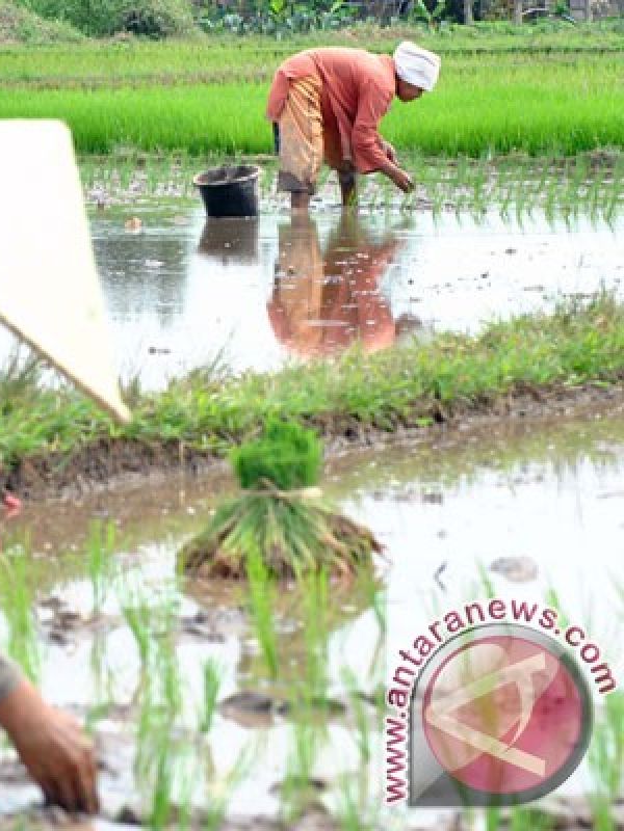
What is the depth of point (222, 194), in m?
23.14
